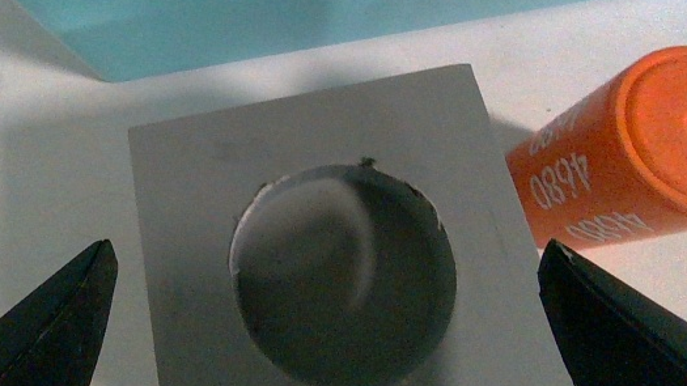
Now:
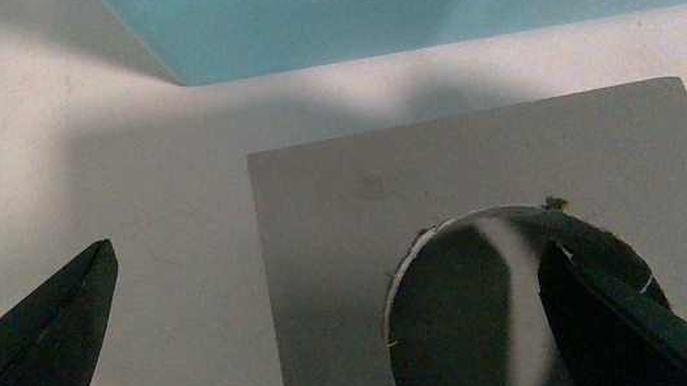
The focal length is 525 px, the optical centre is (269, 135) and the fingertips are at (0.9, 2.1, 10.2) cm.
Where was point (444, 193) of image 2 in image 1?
[283, 155]
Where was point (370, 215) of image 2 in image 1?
[224, 173]
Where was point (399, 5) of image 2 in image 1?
[283, 9]
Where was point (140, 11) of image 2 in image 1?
[54, 15]
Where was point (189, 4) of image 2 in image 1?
[95, 9]
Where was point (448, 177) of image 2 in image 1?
[286, 142]
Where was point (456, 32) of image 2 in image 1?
[343, 32]
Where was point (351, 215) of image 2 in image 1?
[208, 174]
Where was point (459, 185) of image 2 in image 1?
[295, 148]
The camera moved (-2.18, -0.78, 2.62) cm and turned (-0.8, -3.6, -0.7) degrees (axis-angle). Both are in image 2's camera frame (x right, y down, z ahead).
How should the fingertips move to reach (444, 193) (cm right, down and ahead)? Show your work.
Match in image 1: (283, 155)
Lens distortion: small
With the camera's turn undone = (283, 155) rotated by (0.8, 3.6, 0.7) degrees = (316, 148)
Shift in x = 316 − 444 = -128 px
Pixels from centre = 316 − 269 = 47 px
Depth = (focal length × move right − pixels from centre × move ahead) / shift = (525 × (-2.18) − 47 × 2.62) / (-128) = (-1144.5 − 123.14) / (-128) = -1267.64 / (-128) = 9.9 cm
Right of the camera = (x − centre x) × depth / focal length = (444 − 269) × 9.9 / 525 = 3.3 cm
Down from the camera = (y − centre y) × depth / focal length = (193 − 135) × 9.9 / 525 = 1.1 cm
From the fingertips = (right, down, depth) − fingertips = (3.3, 1.1, 9.9) − (0.9, 2.1, 10.2) = (2.4, -1.0, -0.3) cm
Would the fingertips close on that exact spot? maybe
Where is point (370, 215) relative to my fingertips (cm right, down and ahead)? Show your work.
Match in image 1: (224, 173)
Lens distortion: small
With the camera's turn undone = (224, 173) rotated by (0.8, 3.6, 0.7) degrees = (257, 165)
Shift in x = 257 − 370 = -113 px
Pixels from centre = 257 − 269 = -12 px
Depth = (focal length × move right − pixels from centre × move ahead) / shift = (525 × (-2.18) − (-12) × 2.62) / (-113) = (-1144.5 − (-31.44)) / (-113) = -1113.06 / (-113) = 9.9 cm
Right of the camera = (x − centre x) × depth / focal length = (370 − 269) × 9.9 / 525 = 1.9 cm
Down from the camera = (y − centre y) × depth / focal length = (215 − 135) × 9.9 / 525 = 1.5 cm
From the fingertips = (right, down, depth) − fingertips = (1.9, 1.5, 9.9) − (0.9, 2.1, 10.2) = (1.0, -0.6, -0.3) cm
Would the fingertips close on that exact spot? yes
